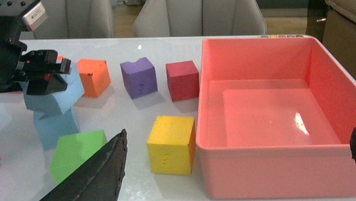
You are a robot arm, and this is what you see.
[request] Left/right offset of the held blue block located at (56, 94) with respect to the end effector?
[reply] left by 22.5 cm
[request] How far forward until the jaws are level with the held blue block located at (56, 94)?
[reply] about 24.6 cm
